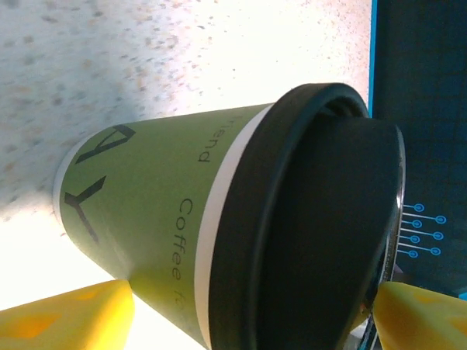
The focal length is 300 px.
Operator: I want to know how far the takeout coffee at x=178, y=233 is from the camera.
Robot: 0.071m
Operator: Relative to my fingertips, how far to the side is the takeout coffee at x=178, y=233?
Robot: Left 0.017m
Operator: Tell me whether the takeout coffee at x=178, y=233 is above or below the gripper axis in the wrist view, and how far.
Robot: Up 0.031m
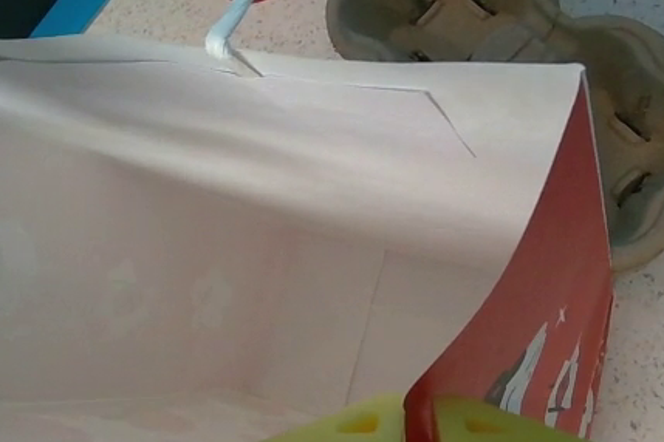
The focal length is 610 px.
Operator: I want to know how far the pulp tray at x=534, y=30 is from the camera.
Robot: 0.288m
Operator: Relative to my fingertips, how far to the side is the pulp tray?
Robot: Right 0.056m
Operator: Tell me whether the pulp tray is above or below the gripper axis in the wrist view, and how far.
Robot: Up 0.017m
